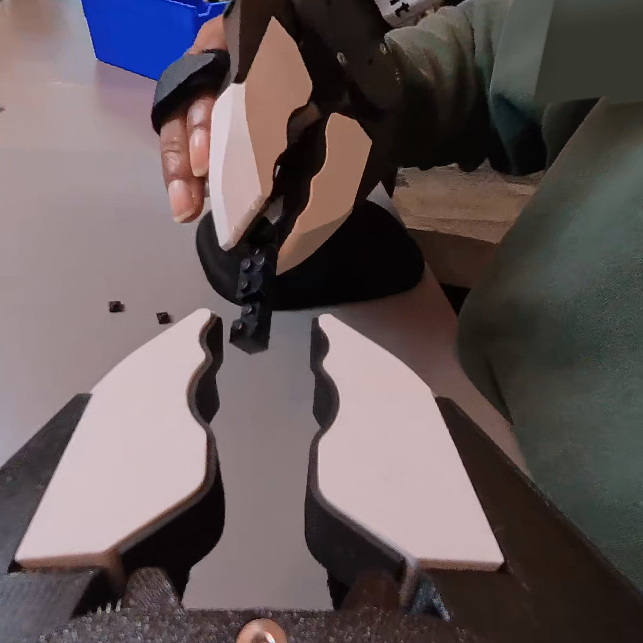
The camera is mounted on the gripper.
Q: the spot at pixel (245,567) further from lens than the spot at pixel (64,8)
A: No.
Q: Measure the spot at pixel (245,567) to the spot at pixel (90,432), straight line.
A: 14.9 centimeters.
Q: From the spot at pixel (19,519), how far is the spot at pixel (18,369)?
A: 22.6 centimeters.
